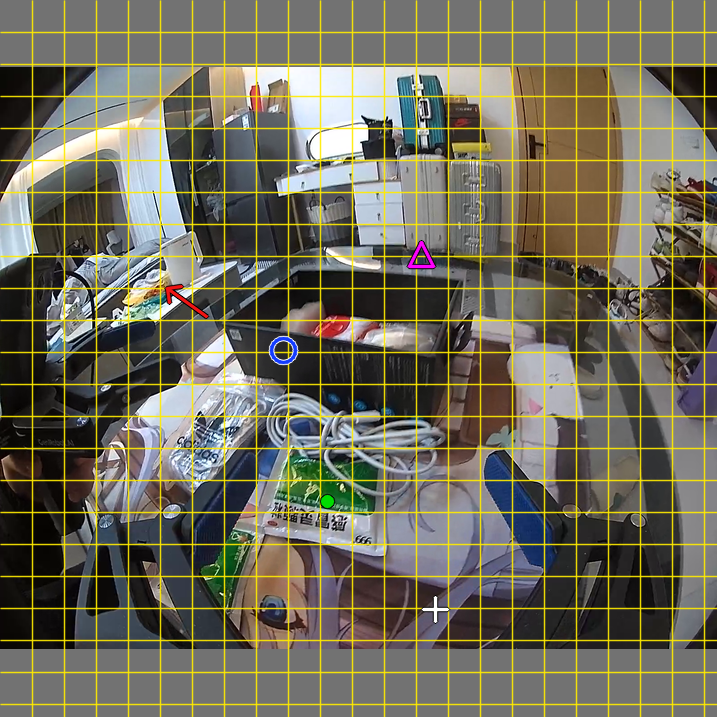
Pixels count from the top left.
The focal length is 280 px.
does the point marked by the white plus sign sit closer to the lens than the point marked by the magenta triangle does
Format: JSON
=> {"result": true}
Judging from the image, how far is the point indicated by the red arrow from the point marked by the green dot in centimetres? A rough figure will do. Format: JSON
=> {"result_cm": 134}
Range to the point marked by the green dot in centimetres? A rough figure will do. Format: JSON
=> {"result_cm": 15}
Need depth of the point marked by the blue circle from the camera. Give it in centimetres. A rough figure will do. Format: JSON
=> {"result_cm": 19}
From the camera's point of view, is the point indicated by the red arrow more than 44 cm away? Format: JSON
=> {"result": true}
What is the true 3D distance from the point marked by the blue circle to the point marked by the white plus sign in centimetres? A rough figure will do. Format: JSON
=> {"result_cm": 20}
